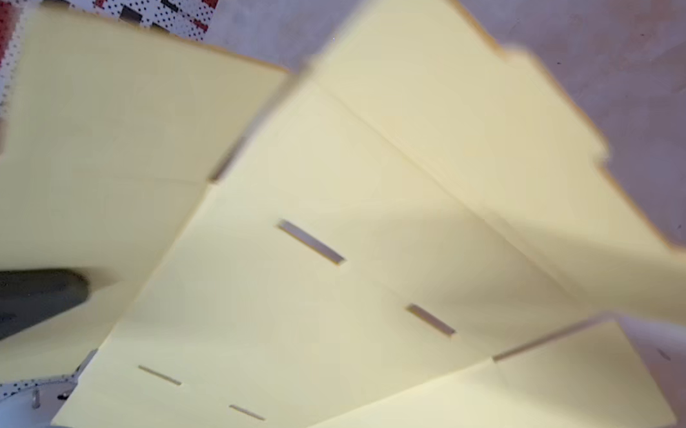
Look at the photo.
distance to pixel (77, 403) minus distance to pixel (259, 309): 9.1cm
lens-to-pixel (637, 73) distance: 20.8cm
pixel (354, 196) range from camera: 10.3cm
direct distance pixel (264, 209)–pixel (77, 403): 18.3cm
farther one between pixel (264, 209) and pixel (432, 367): Pixel (432, 367)
pixel (96, 230) depth (from camera): 13.1cm
line length pixel (354, 196) to pixel (96, 230): 7.0cm
